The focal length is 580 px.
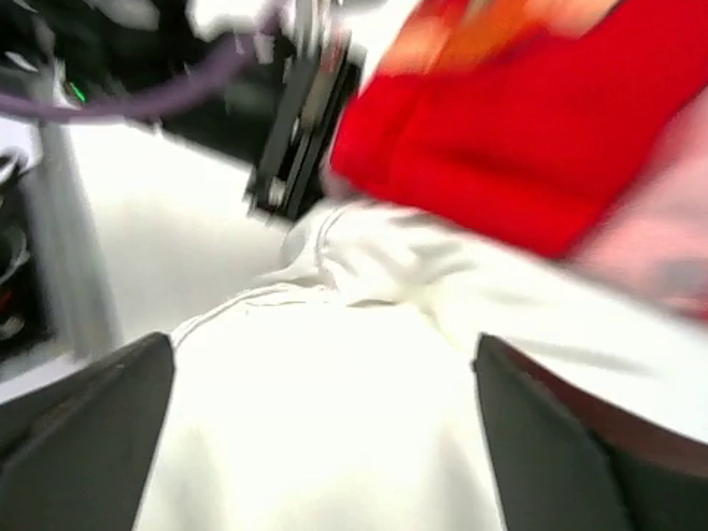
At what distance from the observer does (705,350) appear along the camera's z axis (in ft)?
0.62

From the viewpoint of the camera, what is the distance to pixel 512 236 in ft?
0.68

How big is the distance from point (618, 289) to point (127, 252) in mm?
476

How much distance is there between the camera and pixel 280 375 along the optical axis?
210 mm

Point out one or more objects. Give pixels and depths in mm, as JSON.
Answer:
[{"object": "pillowcase", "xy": [524, 127], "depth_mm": 220}, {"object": "pillow", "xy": [320, 483], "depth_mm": 196}]

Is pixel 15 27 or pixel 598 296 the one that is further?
pixel 15 27

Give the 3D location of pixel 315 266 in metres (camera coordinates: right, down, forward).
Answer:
(-0.015, 0.001, 0.229)

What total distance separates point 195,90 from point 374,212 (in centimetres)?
12.3

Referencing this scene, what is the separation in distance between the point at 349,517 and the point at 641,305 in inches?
4.84

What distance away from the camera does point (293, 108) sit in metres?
0.29

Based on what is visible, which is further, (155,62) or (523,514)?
(155,62)

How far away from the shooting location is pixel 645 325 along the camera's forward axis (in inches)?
7.62

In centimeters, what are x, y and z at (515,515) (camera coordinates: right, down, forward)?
(3.3, 5.1, 11.5)

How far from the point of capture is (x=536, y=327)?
203mm

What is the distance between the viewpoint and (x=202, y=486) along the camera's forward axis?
19.5 cm

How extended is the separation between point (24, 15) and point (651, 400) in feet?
1.00

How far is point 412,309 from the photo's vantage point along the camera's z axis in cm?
22.0

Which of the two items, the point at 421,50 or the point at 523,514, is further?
the point at 421,50
